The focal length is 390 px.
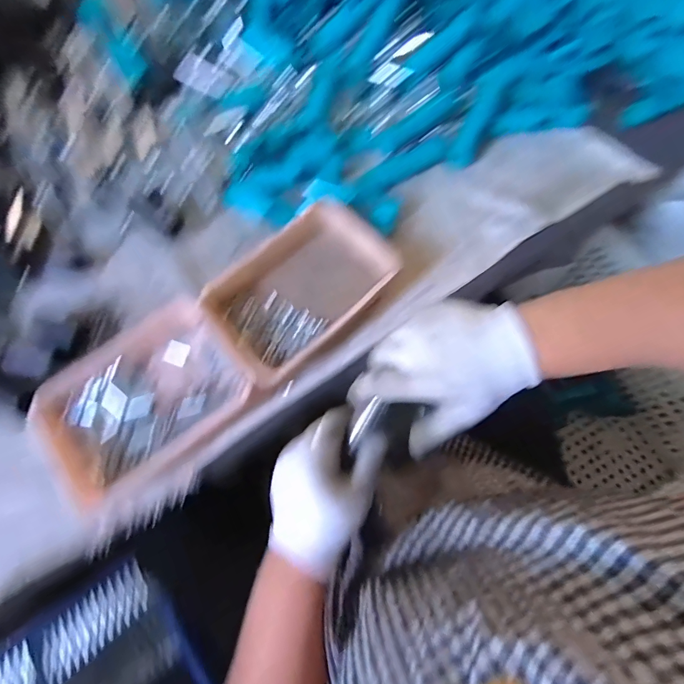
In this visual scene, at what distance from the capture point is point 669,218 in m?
0.708

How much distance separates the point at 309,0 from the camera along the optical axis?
1.783 ft

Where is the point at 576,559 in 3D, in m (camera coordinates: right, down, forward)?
(0.136, 0.126, 0.225)

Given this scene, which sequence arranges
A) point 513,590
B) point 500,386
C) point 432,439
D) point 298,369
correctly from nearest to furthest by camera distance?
point 513,590, point 500,386, point 432,439, point 298,369

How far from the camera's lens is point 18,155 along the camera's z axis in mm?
487

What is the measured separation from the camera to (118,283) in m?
0.478

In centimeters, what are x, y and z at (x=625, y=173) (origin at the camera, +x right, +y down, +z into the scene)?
(37.1, -22.2, 50.8)

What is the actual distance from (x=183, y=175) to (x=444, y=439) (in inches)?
18.57

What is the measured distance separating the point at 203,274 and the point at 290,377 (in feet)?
0.602

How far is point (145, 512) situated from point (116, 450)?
0.229 ft

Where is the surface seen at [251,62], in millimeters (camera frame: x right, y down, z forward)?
(-134, -415, 575)

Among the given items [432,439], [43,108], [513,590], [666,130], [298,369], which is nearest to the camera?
[513,590]

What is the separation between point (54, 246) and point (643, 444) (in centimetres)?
124.9

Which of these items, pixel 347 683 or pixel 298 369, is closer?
pixel 347 683

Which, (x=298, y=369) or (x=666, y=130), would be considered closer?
(x=298, y=369)

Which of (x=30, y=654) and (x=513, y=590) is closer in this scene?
(x=513, y=590)

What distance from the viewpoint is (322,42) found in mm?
558

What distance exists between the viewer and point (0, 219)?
1.538 ft

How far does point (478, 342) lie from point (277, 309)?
26.1cm

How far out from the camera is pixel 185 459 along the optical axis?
0.412 metres

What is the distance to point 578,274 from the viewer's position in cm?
97.2

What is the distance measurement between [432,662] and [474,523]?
0.342ft

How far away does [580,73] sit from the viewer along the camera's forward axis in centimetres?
51.7
